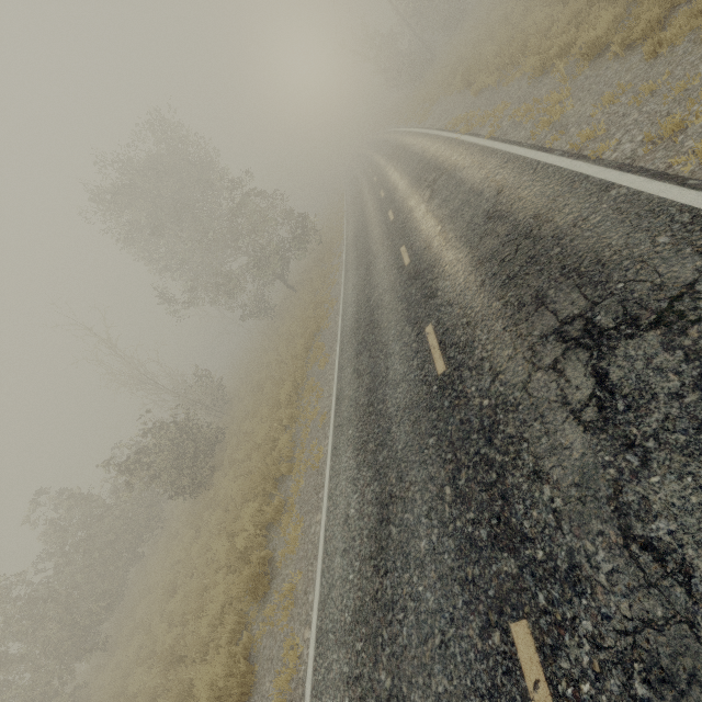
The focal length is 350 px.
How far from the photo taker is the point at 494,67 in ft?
44.9

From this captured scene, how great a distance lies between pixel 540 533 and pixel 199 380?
83.6ft

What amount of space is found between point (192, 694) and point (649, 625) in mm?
10017

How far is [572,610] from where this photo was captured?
110 inches

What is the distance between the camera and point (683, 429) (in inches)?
111

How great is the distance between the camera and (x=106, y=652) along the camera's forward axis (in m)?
16.5

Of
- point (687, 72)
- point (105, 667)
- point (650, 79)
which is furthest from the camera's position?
point (105, 667)

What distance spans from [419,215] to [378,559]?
1002cm

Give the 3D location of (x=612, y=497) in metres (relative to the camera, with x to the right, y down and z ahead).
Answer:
(2.22, 1.24, 2.97)

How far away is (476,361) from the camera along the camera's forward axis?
210 inches

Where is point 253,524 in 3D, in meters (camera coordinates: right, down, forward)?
(-2.62, 4.69, 9.47)

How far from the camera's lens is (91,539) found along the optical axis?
1905 cm

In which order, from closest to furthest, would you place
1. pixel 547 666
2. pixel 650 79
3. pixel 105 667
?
pixel 547 666 < pixel 650 79 < pixel 105 667

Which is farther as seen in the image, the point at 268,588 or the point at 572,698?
the point at 268,588

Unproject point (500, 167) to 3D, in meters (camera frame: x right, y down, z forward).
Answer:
(3.60, -4.41, 8.43)

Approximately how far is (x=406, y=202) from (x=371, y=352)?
7.73 meters

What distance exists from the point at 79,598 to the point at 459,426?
23.2 m

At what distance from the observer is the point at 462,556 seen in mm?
3840

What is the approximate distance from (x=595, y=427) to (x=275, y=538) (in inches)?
305

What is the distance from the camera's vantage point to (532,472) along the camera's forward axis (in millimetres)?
3676

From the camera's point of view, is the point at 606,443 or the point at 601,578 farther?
the point at 606,443

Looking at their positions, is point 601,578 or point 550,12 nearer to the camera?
point 601,578

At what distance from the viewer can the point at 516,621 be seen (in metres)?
3.08
